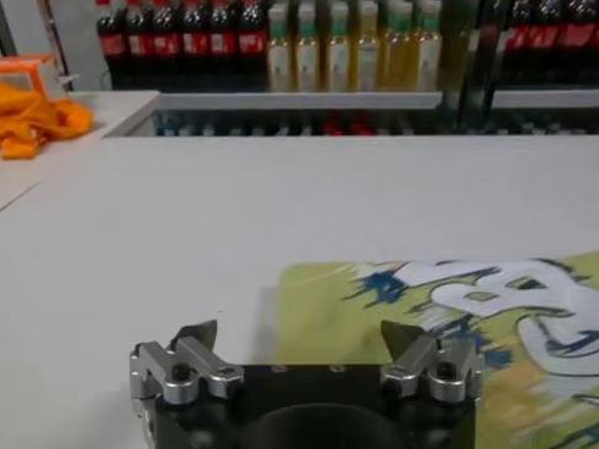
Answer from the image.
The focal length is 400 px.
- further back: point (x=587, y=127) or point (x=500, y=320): point (x=587, y=127)
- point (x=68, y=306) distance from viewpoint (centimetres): 27.9
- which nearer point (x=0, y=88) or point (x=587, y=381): point (x=587, y=381)
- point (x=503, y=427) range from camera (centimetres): 20.0
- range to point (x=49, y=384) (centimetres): 22.4
